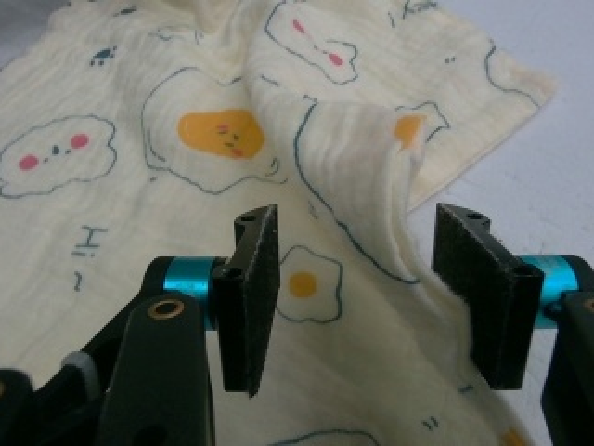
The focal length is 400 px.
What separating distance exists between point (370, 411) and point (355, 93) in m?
0.145

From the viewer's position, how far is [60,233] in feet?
0.519

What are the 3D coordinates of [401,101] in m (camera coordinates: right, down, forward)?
(0.049, -0.057, 0.186)

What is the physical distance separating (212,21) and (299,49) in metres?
0.067

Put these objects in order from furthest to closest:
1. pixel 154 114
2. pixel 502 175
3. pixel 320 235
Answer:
pixel 154 114, pixel 502 175, pixel 320 235

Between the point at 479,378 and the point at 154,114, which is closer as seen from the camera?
the point at 479,378

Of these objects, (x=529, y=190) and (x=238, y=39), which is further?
(x=238, y=39)

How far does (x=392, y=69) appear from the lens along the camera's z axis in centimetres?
19.8

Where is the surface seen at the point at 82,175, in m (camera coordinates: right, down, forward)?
(-0.092, -0.021, 0.178)

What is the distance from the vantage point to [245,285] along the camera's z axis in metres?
0.074

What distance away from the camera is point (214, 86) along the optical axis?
0.199 meters

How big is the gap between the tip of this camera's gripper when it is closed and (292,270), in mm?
19

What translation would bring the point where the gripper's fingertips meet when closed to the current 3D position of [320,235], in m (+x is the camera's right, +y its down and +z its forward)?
(-0.006, -0.002, 0.019)

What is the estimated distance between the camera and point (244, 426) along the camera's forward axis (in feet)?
0.308

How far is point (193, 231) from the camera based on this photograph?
0.485ft

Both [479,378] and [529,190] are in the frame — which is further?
[529,190]

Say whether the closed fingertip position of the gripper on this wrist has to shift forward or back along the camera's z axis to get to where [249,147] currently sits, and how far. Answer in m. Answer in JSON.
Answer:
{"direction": "forward", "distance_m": 0.059}

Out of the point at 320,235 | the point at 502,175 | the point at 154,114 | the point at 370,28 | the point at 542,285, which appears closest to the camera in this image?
the point at 542,285

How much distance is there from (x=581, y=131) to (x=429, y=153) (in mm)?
66

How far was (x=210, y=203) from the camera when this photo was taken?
158mm

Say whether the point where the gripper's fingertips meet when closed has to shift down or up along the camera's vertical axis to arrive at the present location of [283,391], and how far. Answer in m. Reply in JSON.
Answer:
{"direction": "down", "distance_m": 0.034}

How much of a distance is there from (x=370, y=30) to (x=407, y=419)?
0.192 metres

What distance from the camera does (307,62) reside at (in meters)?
0.197

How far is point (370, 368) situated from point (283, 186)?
0.080 meters

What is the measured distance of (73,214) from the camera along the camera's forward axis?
166 millimetres

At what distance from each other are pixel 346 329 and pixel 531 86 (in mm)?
154

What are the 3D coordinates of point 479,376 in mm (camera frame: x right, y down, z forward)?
(39, 33, 85)
